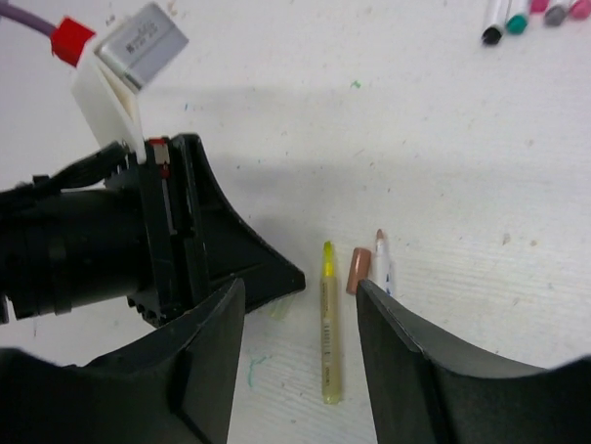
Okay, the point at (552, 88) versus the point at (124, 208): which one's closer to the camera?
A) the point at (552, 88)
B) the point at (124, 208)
B
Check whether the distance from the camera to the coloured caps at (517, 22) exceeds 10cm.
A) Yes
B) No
A
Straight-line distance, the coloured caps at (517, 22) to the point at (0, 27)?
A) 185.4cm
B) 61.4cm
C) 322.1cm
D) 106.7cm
B
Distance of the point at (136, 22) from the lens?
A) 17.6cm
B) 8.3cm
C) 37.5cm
A
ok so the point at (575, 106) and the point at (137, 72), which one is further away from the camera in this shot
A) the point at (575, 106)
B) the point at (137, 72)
A
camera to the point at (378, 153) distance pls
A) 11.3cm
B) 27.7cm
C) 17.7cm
B
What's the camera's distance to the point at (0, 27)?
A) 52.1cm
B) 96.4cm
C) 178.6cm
A
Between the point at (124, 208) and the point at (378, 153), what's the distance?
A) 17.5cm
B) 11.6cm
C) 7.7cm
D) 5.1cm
A
